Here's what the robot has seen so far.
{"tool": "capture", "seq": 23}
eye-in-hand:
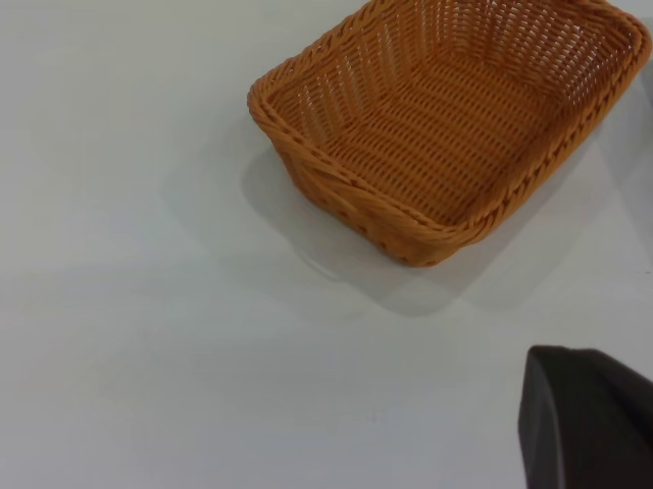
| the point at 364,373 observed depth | 0.441 m |
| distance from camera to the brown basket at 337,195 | 0.452 m |
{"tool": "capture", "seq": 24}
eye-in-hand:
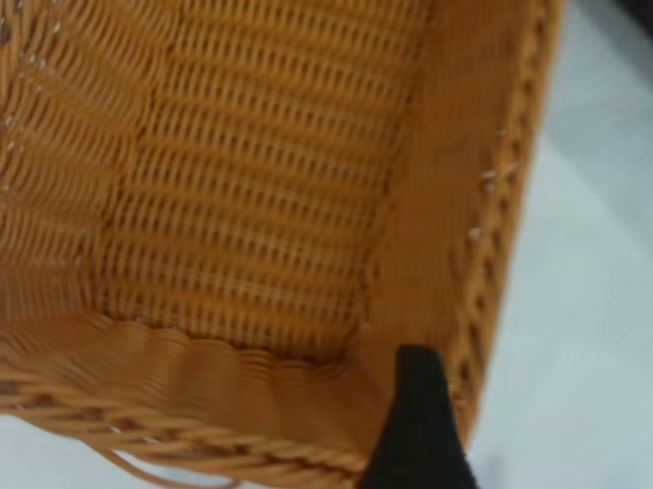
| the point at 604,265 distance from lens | 0.351 m |
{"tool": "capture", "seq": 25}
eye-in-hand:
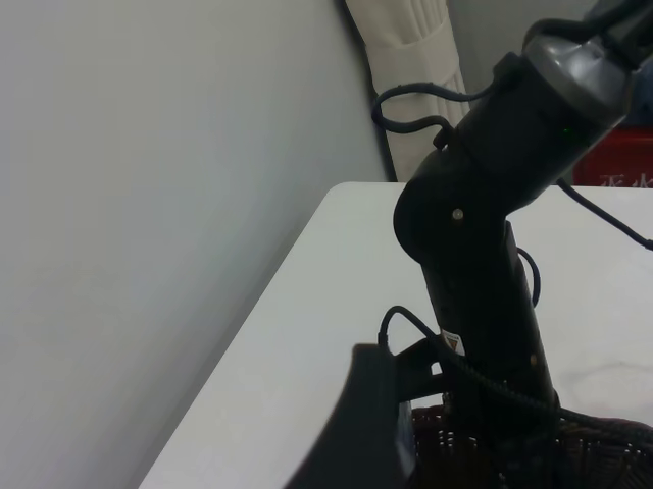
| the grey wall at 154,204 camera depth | 0.792 m |
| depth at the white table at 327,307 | 0.796 m |
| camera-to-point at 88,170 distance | 0.696 m |
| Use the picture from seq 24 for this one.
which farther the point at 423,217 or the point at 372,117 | The point at 372,117 |
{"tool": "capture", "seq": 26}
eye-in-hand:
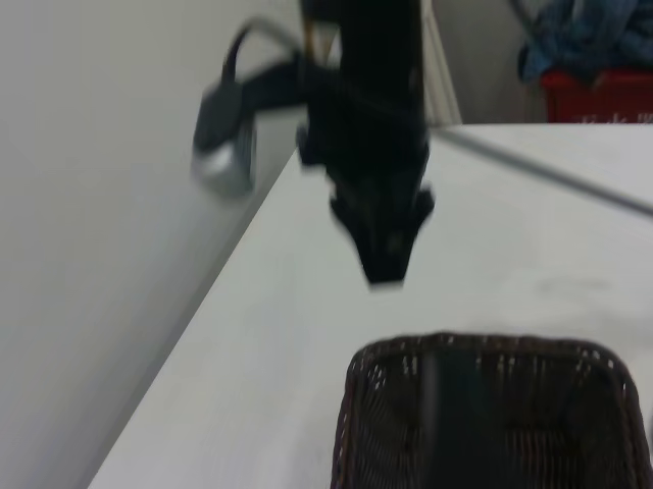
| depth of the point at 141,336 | 0.822 m |
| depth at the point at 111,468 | 0.682 m |
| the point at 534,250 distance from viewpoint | 0.689 m |
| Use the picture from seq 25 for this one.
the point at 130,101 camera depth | 0.743 m |
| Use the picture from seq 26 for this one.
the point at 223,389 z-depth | 0.699 m |
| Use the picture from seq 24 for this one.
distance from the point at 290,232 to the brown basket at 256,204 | 0.022 m |
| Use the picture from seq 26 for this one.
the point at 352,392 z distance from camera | 0.551 m |
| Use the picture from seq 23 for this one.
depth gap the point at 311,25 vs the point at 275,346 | 0.155 m |
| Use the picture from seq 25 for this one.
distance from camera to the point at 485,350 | 0.383 m |
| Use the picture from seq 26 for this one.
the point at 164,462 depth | 0.664 m |
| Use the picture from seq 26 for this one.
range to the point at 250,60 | 1.001 m |
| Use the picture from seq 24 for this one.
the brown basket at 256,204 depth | 0.309 m |
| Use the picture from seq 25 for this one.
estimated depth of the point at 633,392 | 0.595 m |
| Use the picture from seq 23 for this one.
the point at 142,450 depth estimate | 0.416 m |
